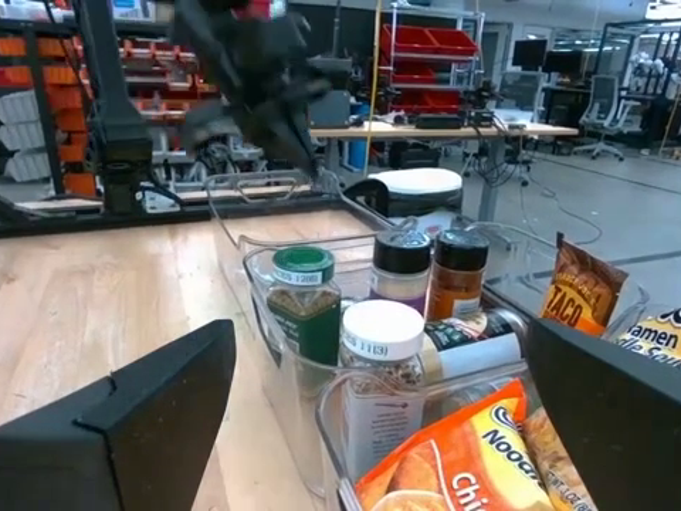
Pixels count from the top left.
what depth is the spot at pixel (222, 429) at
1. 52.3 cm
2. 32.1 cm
2. 32.1 cm
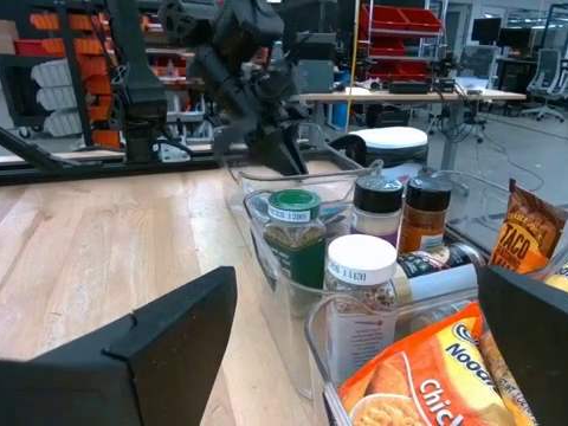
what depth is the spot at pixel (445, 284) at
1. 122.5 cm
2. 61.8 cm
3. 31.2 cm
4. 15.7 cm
3. 31.2 cm
